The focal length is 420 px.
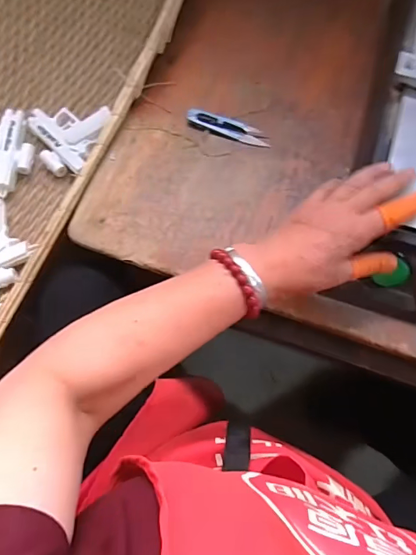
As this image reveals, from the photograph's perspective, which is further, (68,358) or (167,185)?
(167,185)

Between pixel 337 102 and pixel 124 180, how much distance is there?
0.935ft

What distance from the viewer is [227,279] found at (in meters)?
0.334

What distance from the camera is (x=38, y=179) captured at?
0.659 metres

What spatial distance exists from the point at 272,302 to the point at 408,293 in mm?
137

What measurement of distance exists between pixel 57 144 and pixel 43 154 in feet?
0.093

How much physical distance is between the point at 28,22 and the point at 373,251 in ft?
2.366

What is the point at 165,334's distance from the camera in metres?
0.315

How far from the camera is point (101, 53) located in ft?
2.316

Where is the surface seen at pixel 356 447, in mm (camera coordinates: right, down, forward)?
(277, 318, 779)

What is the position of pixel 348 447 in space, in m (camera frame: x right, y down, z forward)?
(0.265, 0.323, 0.790)

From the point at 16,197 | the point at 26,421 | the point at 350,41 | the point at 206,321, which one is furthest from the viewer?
the point at 16,197

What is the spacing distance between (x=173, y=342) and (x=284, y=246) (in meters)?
0.125

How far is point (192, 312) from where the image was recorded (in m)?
0.321

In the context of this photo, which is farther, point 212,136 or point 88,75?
point 88,75

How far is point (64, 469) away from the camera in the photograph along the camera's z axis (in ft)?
0.790

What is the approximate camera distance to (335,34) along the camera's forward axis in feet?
1.853

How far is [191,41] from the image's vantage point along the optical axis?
56.2cm

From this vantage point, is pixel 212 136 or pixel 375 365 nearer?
pixel 212 136

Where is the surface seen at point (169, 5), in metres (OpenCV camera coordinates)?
(-0.047, -0.330, 0.504)

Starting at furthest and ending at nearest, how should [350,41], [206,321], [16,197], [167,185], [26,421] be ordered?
1. [16,197]
2. [350,41]
3. [167,185]
4. [206,321]
5. [26,421]

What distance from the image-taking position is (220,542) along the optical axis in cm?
19.6

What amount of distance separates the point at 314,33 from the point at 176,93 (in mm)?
213
